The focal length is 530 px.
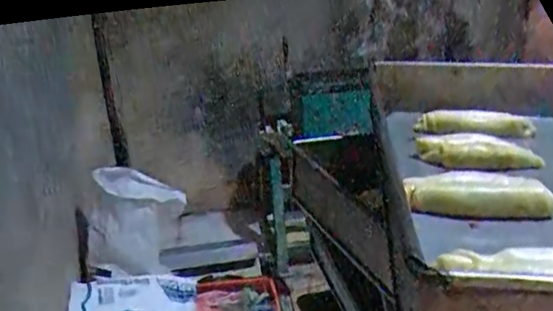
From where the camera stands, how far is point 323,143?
0.517 m

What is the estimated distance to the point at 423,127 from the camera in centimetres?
55.2

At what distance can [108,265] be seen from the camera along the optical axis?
5.413ft

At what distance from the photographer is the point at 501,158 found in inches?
17.77

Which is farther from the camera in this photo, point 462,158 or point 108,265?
point 108,265

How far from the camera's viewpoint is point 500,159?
45.1cm

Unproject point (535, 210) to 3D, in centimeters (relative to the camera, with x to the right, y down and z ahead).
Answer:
(17.3, 3.7, 35.6)

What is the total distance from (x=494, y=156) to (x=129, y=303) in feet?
4.883

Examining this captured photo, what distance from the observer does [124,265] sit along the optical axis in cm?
168.2

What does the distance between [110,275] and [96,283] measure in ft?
0.159

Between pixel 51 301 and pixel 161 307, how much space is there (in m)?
0.606

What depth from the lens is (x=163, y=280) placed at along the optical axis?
5.914 feet

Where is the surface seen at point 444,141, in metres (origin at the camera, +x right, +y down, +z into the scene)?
(0.144, -0.012, 0.457)

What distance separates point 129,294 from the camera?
169.7cm

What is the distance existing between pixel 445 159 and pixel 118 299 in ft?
4.744

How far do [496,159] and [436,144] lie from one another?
0.166 feet

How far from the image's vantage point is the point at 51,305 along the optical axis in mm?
1395

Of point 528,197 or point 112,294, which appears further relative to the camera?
point 112,294

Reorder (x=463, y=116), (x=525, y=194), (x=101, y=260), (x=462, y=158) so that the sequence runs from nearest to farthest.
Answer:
1. (x=525, y=194)
2. (x=462, y=158)
3. (x=463, y=116)
4. (x=101, y=260)

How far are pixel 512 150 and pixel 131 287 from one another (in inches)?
57.53

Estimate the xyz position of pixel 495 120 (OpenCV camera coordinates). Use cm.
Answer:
(21.9, -3.5, 53.4)

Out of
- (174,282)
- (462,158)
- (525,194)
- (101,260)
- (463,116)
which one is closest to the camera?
(525,194)

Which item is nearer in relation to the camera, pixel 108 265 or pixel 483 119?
pixel 483 119
